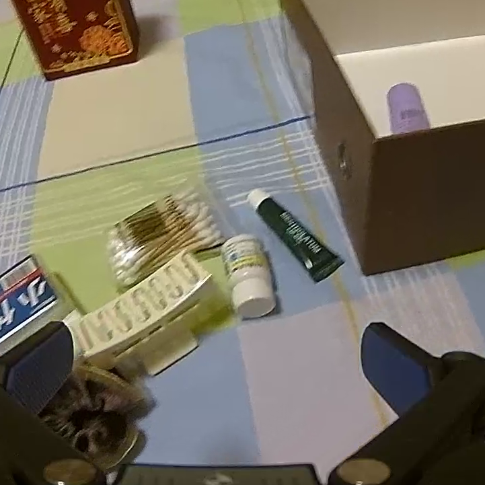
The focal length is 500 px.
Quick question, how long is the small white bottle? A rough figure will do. 5 centimeters.
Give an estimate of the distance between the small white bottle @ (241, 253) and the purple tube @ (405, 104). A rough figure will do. 18 centimeters.
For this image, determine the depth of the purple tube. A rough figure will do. 37 centimeters.
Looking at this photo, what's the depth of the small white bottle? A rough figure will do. 31 centimeters.
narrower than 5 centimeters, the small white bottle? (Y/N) Y.
